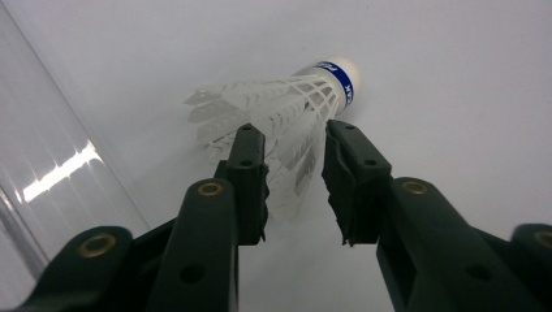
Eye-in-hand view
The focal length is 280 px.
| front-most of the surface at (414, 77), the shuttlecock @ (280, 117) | the shuttlecock @ (280, 117) |
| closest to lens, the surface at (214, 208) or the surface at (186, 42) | the surface at (214, 208) |
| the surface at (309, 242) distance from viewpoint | 0.140 m |
